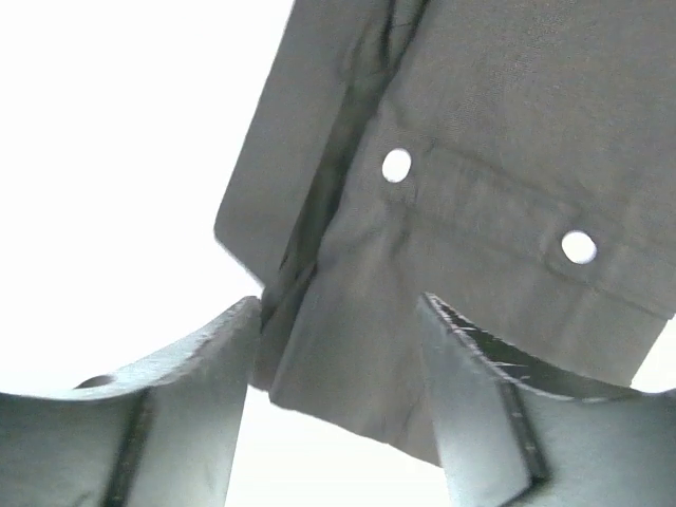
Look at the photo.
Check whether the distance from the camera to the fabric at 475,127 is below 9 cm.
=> nope
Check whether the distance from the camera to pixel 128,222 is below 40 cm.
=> yep
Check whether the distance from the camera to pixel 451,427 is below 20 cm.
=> yep
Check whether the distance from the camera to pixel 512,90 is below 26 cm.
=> yep
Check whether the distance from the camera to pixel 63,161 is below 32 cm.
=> yep
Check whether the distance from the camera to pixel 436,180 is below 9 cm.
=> nope
